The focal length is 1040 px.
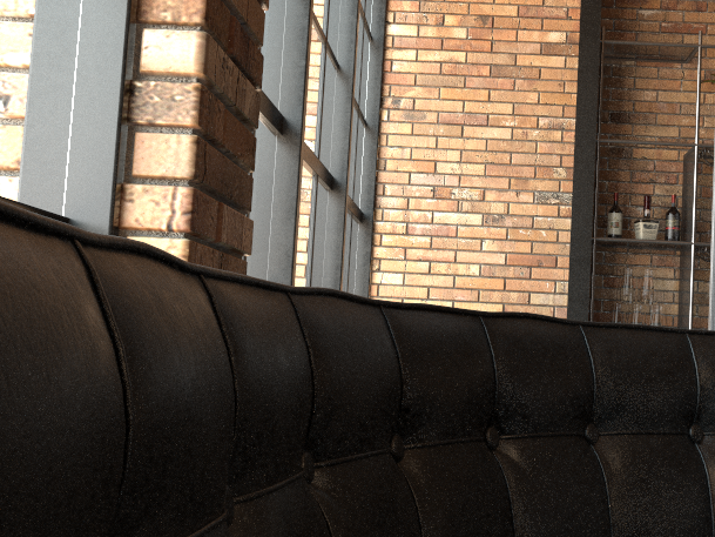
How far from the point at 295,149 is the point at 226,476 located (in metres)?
3.00

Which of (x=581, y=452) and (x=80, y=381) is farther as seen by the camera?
(x=581, y=452)

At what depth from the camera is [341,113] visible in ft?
15.6

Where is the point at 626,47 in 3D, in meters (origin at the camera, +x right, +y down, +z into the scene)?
(1.65, -1.36, 6.27)

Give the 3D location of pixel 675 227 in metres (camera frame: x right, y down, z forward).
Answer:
(1.85, -0.24, 5.92)

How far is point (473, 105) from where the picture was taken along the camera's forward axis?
234 inches

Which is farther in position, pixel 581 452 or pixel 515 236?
pixel 515 236

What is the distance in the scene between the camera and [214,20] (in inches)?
73.6

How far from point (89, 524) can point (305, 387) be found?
1.26ft

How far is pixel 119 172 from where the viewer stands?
1.79 meters

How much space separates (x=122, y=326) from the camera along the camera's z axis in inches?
16.8

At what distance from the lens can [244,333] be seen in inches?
24.4

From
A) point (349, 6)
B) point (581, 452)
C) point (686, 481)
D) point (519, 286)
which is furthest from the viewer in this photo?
point (519, 286)

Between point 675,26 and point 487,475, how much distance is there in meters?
5.78

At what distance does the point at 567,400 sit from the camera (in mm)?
1153

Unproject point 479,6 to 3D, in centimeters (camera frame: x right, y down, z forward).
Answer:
(71, -152, 598)

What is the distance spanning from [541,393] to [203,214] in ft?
2.97

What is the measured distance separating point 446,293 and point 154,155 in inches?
165

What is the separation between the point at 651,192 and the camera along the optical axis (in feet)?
20.3

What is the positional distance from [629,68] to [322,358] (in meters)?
5.88

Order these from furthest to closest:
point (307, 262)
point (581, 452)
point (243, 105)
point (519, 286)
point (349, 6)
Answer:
point (519, 286)
point (349, 6)
point (307, 262)
point (243, 105)
point (581, 452)

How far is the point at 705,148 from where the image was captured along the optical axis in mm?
5942

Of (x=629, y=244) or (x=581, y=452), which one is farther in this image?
(x=629, y=244)
